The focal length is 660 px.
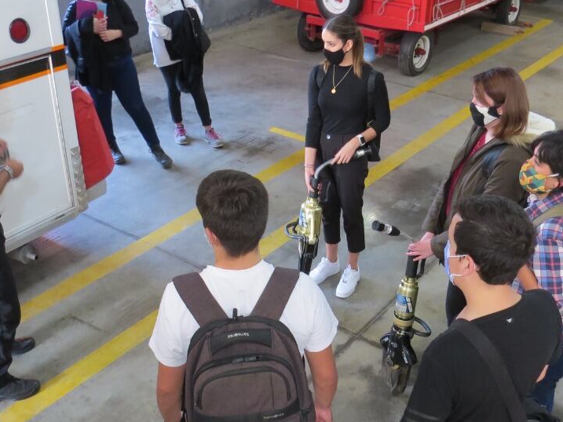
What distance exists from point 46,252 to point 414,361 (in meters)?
3.03

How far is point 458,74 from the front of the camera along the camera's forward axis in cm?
908

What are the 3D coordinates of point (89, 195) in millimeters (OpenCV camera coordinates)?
(-1394, -105, 4864)

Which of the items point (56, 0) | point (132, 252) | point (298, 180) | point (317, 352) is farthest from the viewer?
point (298, 180)

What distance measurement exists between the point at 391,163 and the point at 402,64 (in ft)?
8.82

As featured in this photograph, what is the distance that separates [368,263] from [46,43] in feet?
8.87

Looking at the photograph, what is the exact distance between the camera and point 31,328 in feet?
14.3

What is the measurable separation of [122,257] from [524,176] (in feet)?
10.9

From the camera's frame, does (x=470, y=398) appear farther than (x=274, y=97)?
No

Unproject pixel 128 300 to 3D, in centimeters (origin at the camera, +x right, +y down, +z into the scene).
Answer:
(-108, 63, 465)

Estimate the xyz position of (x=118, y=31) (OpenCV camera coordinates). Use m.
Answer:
(-1.39, -1.52, 5.81)

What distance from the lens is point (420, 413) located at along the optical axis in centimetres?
187

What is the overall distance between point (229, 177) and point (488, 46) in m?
9.15

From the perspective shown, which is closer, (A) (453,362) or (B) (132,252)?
(A) (453,362)

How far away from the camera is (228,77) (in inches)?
349

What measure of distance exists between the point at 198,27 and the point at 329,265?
2.80 metres

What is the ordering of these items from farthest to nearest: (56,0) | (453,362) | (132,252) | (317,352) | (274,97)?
1. (274,97)
2. (132,252)
3. (56,0)
4. (317,352)
5. (453,362)

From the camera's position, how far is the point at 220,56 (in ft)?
31.7

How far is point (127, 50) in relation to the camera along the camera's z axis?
19.8ft

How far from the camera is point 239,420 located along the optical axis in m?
1.96

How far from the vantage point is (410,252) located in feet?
10.9

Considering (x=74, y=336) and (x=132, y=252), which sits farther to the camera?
(x=132, y=252)

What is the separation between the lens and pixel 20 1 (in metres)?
3.95
